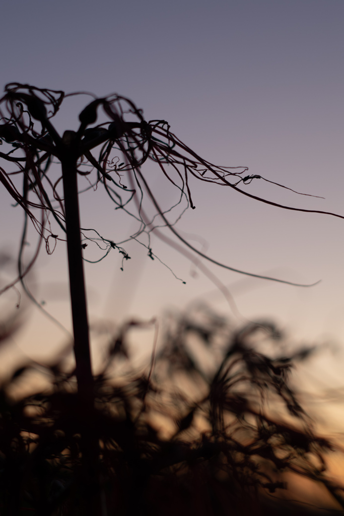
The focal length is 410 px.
How far would I have to move to get from the plant stem @ 78,281 to the seed pod @ 32,105 in a straight line? [centimetres]
=> Approximately 7.2cm.
Is the spot at pixel 118,418 more remote from the camera than the plant stem @ 78,281? Yes or no?
=> No.
Find the depth of the seed pod @ 32,105. [centimetres]
=> Approximately 16.5cm.
